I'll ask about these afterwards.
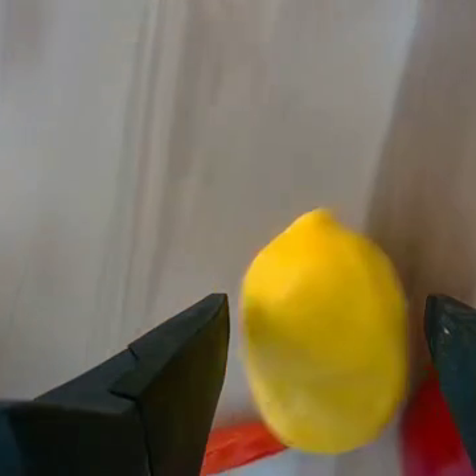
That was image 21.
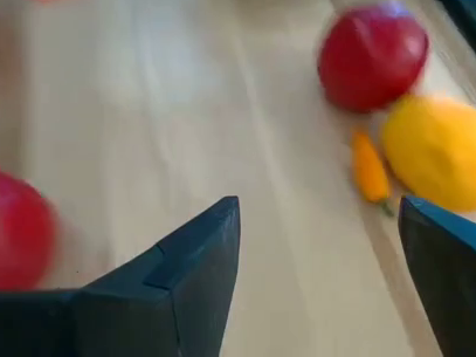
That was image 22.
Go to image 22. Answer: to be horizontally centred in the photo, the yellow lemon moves left.
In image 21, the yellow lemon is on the right.
